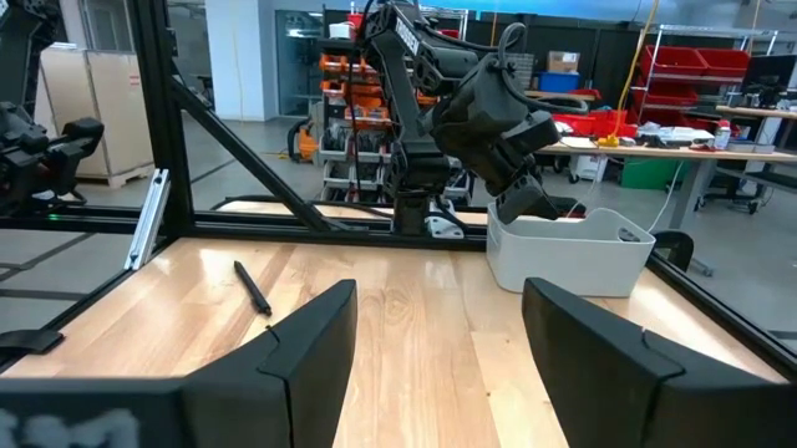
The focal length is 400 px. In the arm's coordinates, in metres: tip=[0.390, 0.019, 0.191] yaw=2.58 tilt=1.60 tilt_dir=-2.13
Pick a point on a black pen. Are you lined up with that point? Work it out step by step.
Black pen: at (258, 300)
Spot straight below the gripper: below the picture
Offset right in the picture ≈ -0.165 m
Offset up in the picture ≈ 0.310 m
Picture right, in the arm's axes = (cos(yaw), sin(yaw)) = (cos(2.58), sin(2.58)) = (-0.846, 0.533)
Picture up, in the arm's axes = (-sin(yaw), cos(yaw)) = (-0.533, -0.846)
Move = offset right × picture right + offset up × picture up = -0.165 × (-0.846, 0.533) + 0.310 × (-0.533, -0.846) = (-0.026, -0.350) m
New position = tip + move = (0.390, 0.019) + (-0.026, -0.350) = (0.364, -0.331) m
Length of the move = √((-0.026)² + (-0.350)²) = 0.351 m
Lined up (within 0.02 m)? 0.351 ≥ 0.02, so no
